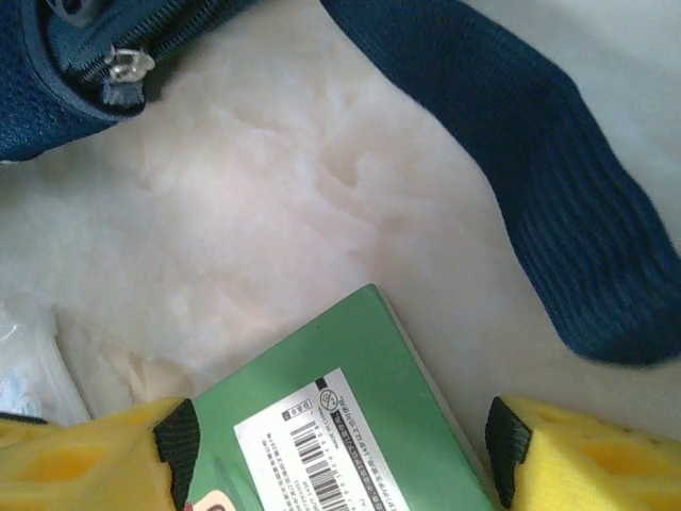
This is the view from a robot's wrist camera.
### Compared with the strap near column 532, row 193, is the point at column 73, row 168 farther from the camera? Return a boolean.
true

